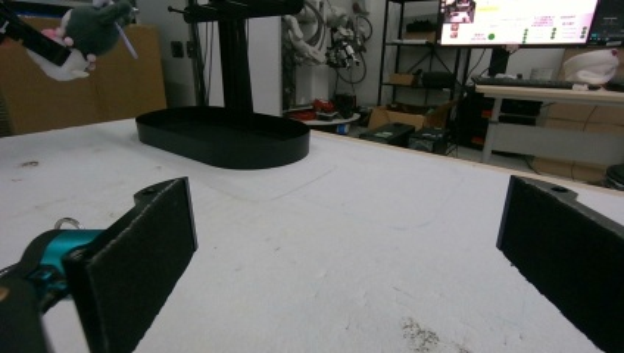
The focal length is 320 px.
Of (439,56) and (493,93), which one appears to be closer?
(493,93)

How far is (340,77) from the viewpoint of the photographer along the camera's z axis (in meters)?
3.64

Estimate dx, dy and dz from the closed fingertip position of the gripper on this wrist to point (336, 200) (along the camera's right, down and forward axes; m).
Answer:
(0.014, 0.017, 0.189)

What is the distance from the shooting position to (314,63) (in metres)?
3.02

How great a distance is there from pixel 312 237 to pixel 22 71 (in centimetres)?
193.3

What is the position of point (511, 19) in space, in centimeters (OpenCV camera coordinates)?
(88.1, -69.0, 140.1)

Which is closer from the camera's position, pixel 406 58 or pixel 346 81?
pixel 406 58

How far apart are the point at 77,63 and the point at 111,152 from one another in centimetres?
11.5

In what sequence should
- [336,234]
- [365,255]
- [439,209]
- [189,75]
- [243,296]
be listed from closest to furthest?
[243,296] < [365,255] < [336,234] < [439,209] < [189,75]

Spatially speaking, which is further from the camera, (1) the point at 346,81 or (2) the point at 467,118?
(1) the point at 346,81

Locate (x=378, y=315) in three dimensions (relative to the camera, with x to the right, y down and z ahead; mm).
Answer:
(36, 76, 173)

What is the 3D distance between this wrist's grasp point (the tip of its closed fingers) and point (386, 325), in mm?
95

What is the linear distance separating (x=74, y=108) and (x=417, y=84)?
2.60 m

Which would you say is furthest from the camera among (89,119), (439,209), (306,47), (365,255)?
(306,47)

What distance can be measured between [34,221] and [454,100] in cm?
288.0

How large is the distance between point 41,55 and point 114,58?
1.69 metres

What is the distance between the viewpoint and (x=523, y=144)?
160.5cm

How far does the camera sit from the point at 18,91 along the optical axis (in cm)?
151.2

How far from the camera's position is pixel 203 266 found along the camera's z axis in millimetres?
209

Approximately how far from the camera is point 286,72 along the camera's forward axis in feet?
10.41

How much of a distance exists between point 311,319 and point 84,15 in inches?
17.38

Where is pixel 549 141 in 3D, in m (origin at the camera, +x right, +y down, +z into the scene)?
(1.161, -0.166, 1.549)

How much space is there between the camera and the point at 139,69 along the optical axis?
6.245ft

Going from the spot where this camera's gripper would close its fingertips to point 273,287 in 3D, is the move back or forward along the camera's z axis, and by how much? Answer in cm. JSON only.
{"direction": "forward", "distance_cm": 8.0}

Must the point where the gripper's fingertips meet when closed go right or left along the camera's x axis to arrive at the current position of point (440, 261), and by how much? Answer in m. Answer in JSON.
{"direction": "right", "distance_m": 0.079}

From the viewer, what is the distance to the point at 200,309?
0.17 metres

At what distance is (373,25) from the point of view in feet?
10.89
